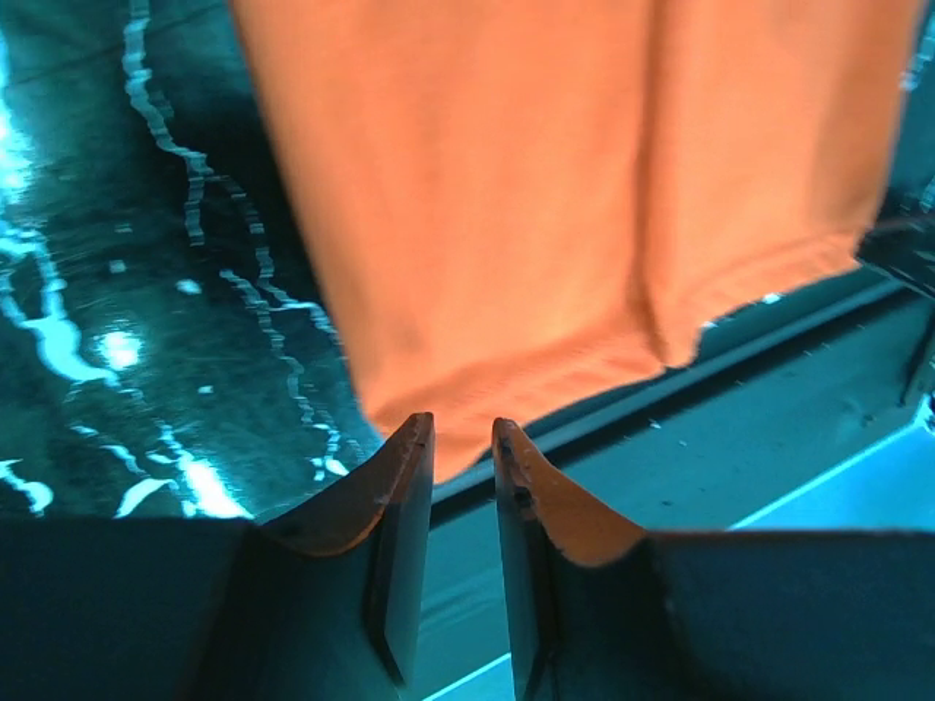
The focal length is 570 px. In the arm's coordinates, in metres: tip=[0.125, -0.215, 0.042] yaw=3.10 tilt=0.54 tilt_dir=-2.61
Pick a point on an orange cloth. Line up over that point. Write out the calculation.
Orange cloth: pixel (536, 186)
Spot straight below the gripper: (420, 373)
Offset right in the picture ~ 0.038 m
Offset up in the picture ~ 0.051 m
Picture right, in the arm's axes = (cos(yaw), sin(yaw)) = (cos(3.10), sin(3.10)) = (-0.999, 0.042)
Picture up, in the arm's axes = (-sin(yaw), cos(yaw)) = (-0.042, -0.999)
Move = offset right * picture right + offset up * picture up = 0.038 * (-0.999, 0.042) + 0.051 * (-0.042, -0.999) = (-0.040, -0.049) m
Goal = tip + move = (0.125, -0.215) + (-0.040, -0.049) = (0.085, -0.264) m
Distance to move = sqrt((-0.040)**2 + (-0.049)**2) = 0.063 m
Lined up already (within 0.02 m)? 0.063 >= 0.02, so no
